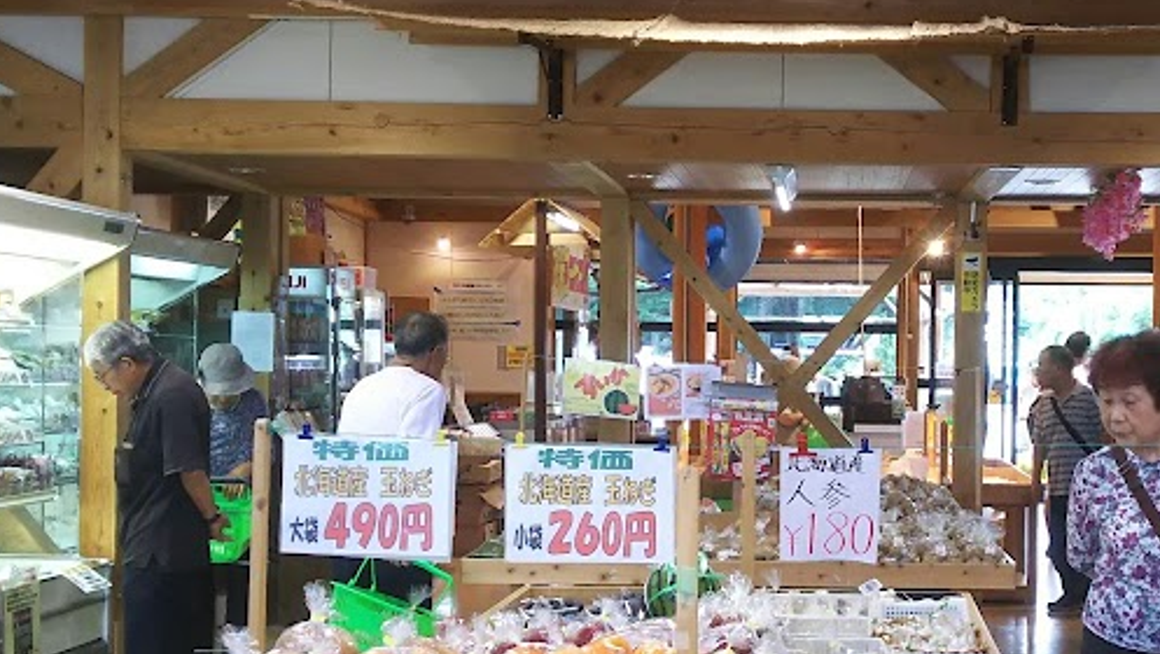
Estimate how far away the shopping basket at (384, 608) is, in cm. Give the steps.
Endpoints: (331, 583), (451, 583)
Real size ~ 34.1 cm
Apparent size = 451 - 331 = 120 px
Focal length ~ 1740 px
Depth = focal length * real size / apparent size = 1740 * 34.1 / 120 = 494.4 cm
